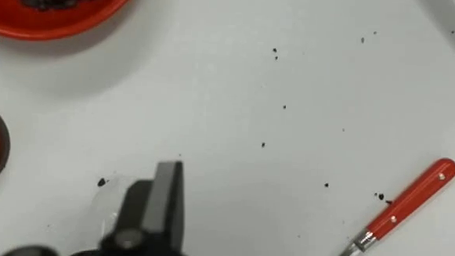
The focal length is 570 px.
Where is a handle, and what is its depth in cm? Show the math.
Location: (433, 180)
Edges: (358, 246), (453, 161)
Apparent span = √((453 - 358)² + (246 - 161)²) = 127 px
Actual span ≈ 9.8 cm
Depth = focal length × actual span / apparent span = 570 × 9.8 / 127 = 44.0 cm
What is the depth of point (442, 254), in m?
0.454
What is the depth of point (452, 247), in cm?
45.4
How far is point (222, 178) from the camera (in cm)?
45.0
